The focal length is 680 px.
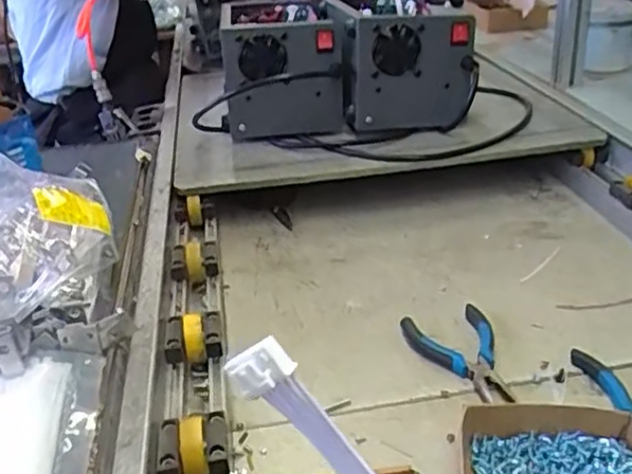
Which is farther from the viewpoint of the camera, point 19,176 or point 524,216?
point 524,216

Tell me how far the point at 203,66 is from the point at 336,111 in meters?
0.572

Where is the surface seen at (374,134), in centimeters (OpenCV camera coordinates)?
(8.3, -14.5, 95.8)

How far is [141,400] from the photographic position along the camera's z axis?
510mm

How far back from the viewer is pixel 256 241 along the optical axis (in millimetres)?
871

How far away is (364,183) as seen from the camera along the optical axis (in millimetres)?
922

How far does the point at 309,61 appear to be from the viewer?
914 millimetres

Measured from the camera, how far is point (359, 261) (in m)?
0.825

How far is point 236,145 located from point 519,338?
490 millimetres

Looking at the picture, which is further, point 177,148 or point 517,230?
point 177,148

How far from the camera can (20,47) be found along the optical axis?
4.346 feet

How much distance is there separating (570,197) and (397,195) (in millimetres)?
241

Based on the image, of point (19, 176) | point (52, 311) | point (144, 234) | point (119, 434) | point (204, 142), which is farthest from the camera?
point (204, 142)

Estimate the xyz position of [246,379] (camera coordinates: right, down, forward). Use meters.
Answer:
(-0.016, 0.032, 0.153)

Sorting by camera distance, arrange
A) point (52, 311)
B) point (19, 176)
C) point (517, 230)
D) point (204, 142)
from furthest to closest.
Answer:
point (204, 142) > point (517, 230) > point (19, 176) > point (52, 311)

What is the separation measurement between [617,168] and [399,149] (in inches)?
12.69

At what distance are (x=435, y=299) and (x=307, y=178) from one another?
24.5 centimetres

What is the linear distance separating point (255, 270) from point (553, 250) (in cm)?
36.8

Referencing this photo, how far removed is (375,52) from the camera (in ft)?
2.918

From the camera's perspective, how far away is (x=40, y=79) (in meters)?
1.320

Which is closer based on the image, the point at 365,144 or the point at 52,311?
the point at 52,311

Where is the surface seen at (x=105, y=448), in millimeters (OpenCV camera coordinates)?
(-148, 148, 474)

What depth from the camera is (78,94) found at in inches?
50.83
